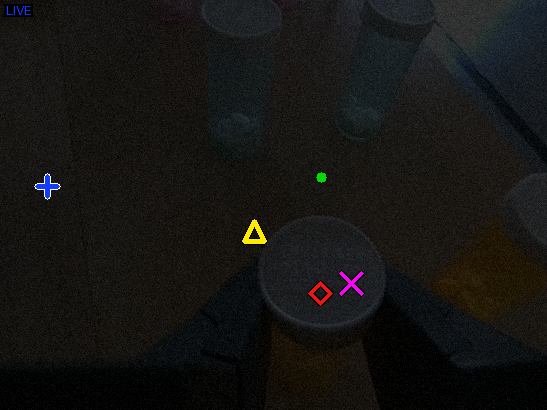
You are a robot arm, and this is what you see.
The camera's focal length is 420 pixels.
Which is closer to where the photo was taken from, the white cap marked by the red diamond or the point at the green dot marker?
It's the white cap marked by the red diamond.
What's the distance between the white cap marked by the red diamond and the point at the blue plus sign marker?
Around 0.310 m, point to point.
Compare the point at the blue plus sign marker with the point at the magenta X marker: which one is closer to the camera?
Looks like the point at the magenta X marker.
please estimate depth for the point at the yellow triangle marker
Around 0.159 m.
